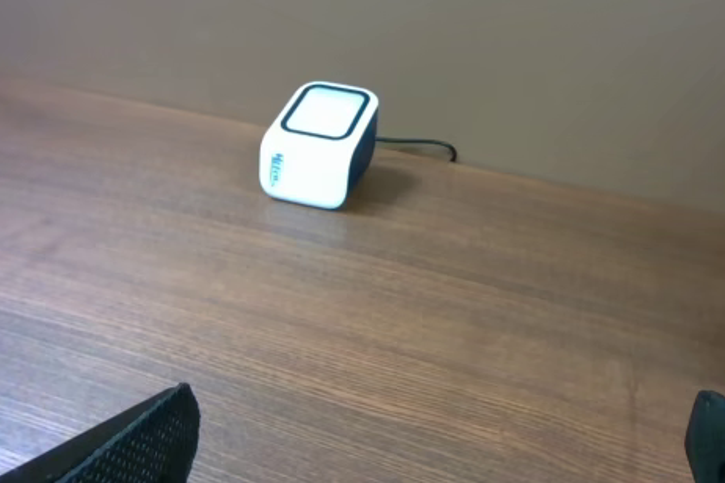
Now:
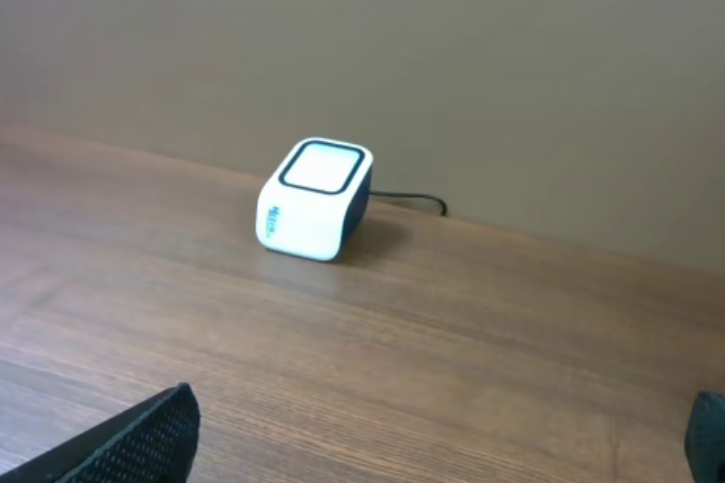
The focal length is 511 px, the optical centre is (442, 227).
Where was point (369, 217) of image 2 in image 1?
[376, 164]
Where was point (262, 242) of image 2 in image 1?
[267, 191]
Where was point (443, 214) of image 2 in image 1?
[453, 160]
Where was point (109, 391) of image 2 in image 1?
[114, 341]
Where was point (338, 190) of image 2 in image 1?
[342, 135]
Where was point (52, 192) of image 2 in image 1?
[51, 144]
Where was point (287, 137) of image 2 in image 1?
[287, 83]
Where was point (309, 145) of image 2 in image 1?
[312, 89]
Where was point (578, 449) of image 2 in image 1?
[594, 393]
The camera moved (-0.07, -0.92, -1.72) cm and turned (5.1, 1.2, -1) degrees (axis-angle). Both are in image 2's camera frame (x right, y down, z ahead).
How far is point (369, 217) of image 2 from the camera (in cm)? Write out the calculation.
Match in image 1: (376, 164)
Lens distortion: small
Without the rotation = (376, 164) rotated by (-5.1, -1.2, 1) degrees = (366, 208)
Parallax in y = 208 - 217 = -9 px, too small to triangulate
Estimated depth ≈ 61.0 cm
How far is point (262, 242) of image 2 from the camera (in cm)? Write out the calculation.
Match in image 1: (267, 191)
Lens distortion: small
Without the rotation = (267, 191) rotated by (-5.1, -1.2, 1) degrees = (256, 233)
Parallax in y = 233 - 242 = -9 px, too small to triangulate
Estimated depth ≈ 50.6 cm
